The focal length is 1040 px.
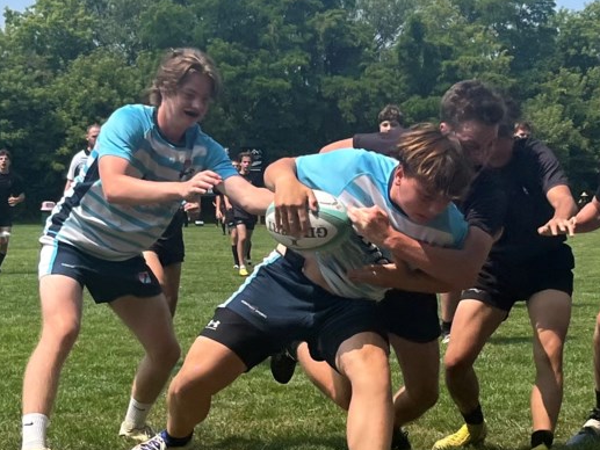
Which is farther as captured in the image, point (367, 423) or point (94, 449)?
point (94, 449)

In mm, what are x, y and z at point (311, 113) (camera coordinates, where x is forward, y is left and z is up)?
(67113, -761, 7156)

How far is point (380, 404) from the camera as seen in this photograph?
14.6 feet

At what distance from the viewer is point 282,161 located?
471 cm

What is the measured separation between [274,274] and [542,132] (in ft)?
194

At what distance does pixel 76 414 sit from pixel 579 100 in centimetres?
6599

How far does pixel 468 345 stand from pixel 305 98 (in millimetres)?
61825

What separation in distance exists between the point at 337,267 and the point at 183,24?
226 ft

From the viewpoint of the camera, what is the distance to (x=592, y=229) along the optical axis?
19.4 ft

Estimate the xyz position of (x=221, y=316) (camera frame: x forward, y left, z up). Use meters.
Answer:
(4.91, 0.37, -0.42)

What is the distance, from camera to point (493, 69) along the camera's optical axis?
69.4 m

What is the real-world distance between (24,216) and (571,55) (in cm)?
4179

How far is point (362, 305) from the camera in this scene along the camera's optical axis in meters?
4.81

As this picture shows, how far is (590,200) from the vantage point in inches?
263

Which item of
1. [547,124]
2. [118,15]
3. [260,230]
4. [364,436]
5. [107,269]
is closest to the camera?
[364,436]

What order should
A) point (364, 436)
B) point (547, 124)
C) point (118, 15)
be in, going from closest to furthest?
point (364, 436) < point (547, 124) < point (118, 15)

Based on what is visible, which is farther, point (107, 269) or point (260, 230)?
point (260, 230)

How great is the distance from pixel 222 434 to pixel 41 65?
6233cm

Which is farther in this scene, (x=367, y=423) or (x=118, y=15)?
(x=118, y=15)

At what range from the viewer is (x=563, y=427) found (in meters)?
6.38

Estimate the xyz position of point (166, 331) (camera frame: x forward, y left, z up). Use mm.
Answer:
(5786, 726, -581)

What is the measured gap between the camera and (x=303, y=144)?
67.6 meters

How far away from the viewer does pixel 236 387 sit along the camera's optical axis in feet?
25.6
